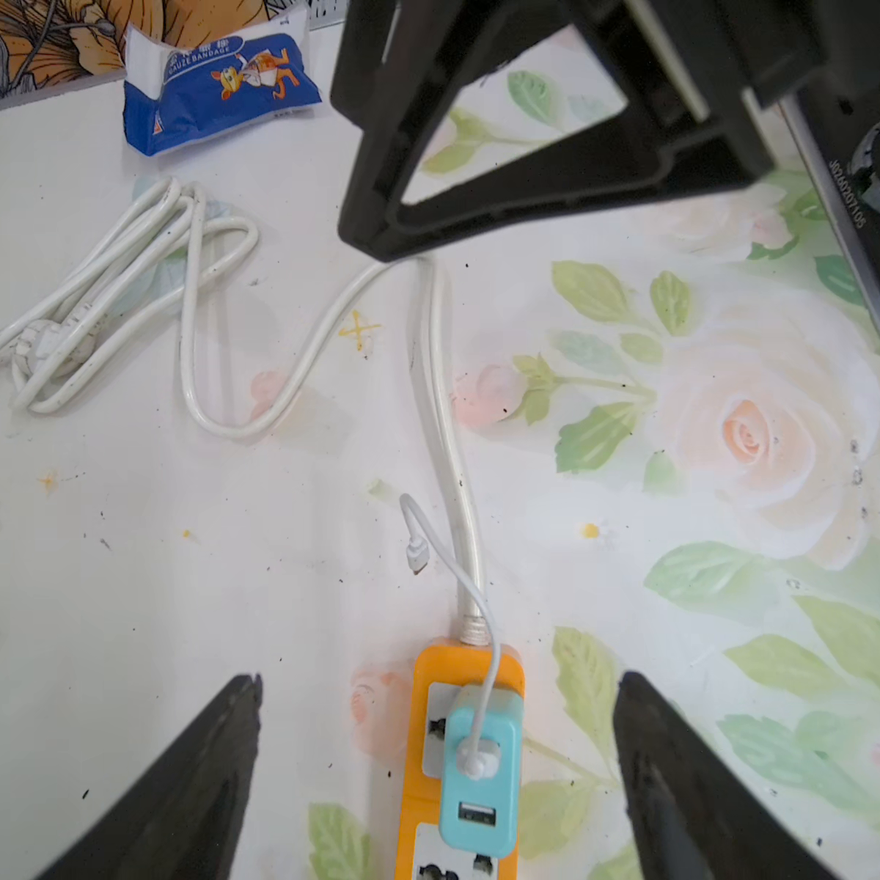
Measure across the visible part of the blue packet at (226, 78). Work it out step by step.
Actual size ~ 13.2 cm
Opposite edges: (125, 93), (303, 68)
Size in the image = sqrt((303 - 125)**2 + (93 - 68)**2) = 180 px
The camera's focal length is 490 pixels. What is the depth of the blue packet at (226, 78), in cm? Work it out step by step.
Distance = focal length * actual size / size in the image = 490 * 13.2 / 180 = 35.9 cm
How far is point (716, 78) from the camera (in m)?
0.07
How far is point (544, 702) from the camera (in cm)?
23.9
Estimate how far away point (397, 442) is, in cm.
28.7
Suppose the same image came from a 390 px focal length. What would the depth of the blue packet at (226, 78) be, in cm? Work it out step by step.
Distance = focal length * actual size / size in the image = 390 * 13.2 / 180 = 28.6 cm
